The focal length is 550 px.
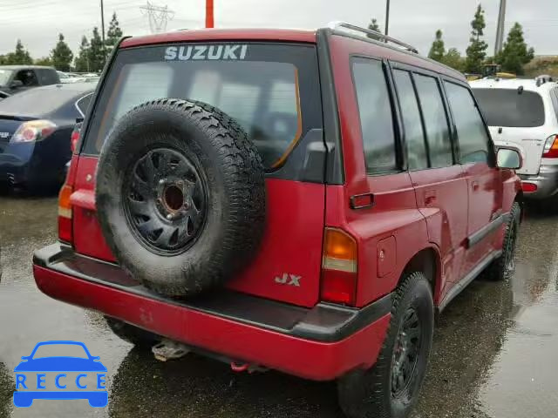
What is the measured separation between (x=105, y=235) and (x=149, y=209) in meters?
0.29

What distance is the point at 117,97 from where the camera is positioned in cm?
281

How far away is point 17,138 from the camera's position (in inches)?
268

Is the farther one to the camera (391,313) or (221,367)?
(221,367)

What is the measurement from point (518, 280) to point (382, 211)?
10.4 ft

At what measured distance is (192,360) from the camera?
3.22 metres

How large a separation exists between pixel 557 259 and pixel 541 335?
2.09m

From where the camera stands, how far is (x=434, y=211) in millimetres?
2809

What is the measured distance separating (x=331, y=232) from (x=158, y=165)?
0.77 meters

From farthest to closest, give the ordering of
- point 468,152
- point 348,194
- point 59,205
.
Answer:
point 468,152, point 59,205, point 348,194

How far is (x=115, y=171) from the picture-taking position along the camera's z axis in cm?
239

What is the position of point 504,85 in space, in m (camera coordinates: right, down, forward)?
(2.95, -1.62, 7.26)

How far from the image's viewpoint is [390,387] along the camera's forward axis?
2430 mm

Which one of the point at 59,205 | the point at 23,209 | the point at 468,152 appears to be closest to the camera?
the point at 59,205

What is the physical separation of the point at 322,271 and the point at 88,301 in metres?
1.15

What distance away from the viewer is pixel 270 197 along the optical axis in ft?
7.41

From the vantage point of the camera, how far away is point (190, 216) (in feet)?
7.30

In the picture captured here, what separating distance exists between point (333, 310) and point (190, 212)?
687mm

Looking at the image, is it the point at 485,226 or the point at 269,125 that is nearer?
the point at 269,125

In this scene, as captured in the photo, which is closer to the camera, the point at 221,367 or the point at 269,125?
the point at 269,125

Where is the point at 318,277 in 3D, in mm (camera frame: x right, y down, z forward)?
(157, 271, 2191)

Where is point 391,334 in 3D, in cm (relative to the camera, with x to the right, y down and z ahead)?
(48, 54, 236)

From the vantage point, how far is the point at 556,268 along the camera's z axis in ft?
17.4
